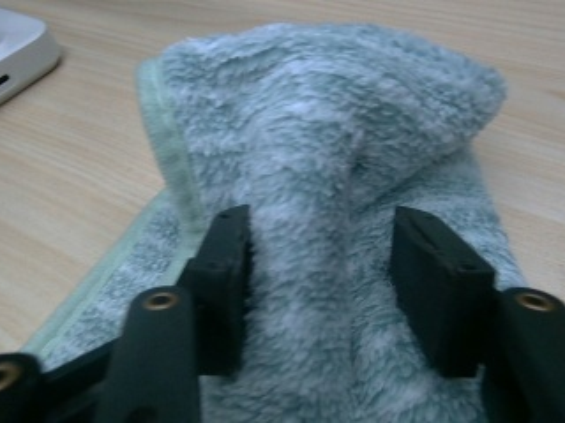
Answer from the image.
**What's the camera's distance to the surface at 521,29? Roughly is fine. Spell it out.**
one hundred ninety-five millimetres

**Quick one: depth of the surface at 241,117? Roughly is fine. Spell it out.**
ninety-five millimetres

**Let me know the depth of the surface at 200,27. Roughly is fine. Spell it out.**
two hundred twenty millimetres

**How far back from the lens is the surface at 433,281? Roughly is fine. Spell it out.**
seventy-three millimetres

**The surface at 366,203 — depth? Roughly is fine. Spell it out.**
one hundred one millimetres

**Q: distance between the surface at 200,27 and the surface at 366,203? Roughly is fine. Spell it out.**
one hundred seventy-two millimetres

